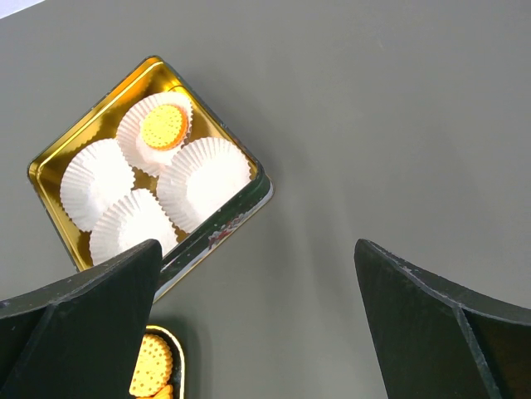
**If the image centre were the origin and the x-axis pointed right, would the orange cookie's x value be positive or negative?**
negative

**If a perception system reported the orange cookie's side relative to the gripper in the camera view with left and right swapped by a bug, which side would it report, left or right?**
right

